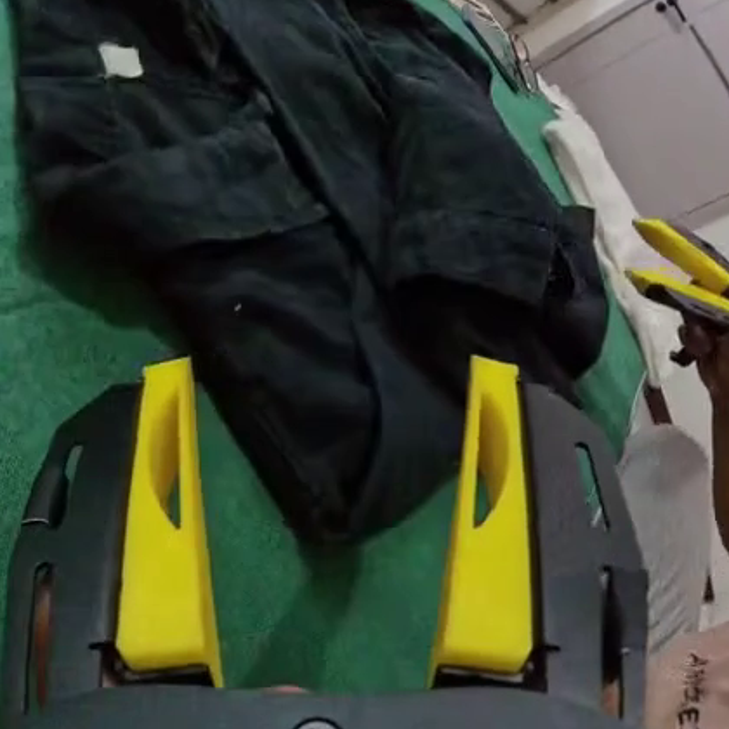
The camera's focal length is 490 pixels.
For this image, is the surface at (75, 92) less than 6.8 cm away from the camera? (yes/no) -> no
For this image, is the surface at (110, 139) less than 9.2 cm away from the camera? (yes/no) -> no
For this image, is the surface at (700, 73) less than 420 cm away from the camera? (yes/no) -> yes
